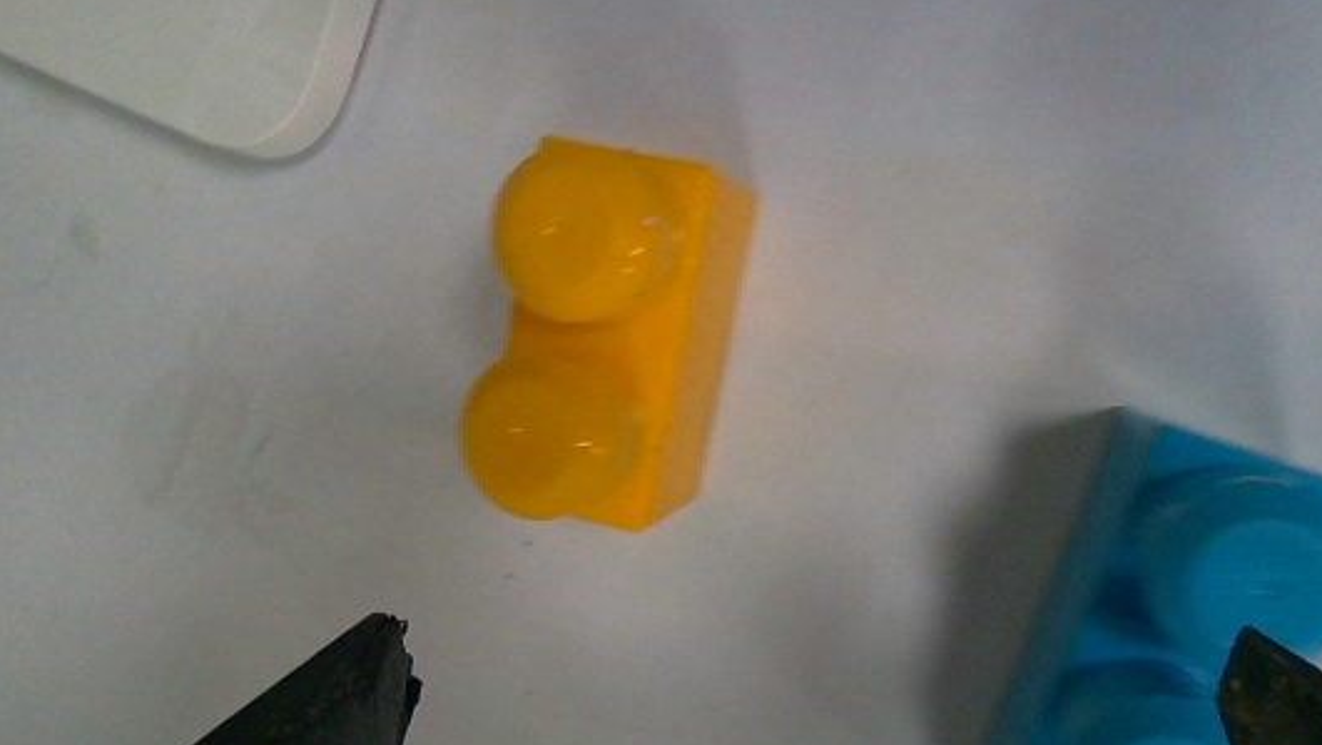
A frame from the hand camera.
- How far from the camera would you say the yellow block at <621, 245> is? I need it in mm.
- About 164 mm from the camera.
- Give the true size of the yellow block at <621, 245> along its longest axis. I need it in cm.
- 6.4 cm, roughly.
